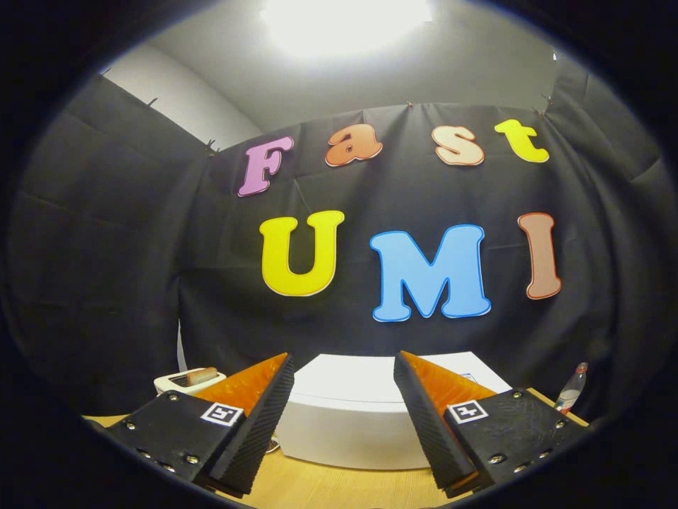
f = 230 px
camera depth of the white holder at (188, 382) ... 15.6 inches
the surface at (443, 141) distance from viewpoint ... 27.3 inches
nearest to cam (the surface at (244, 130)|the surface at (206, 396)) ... the surface at (206, 396)
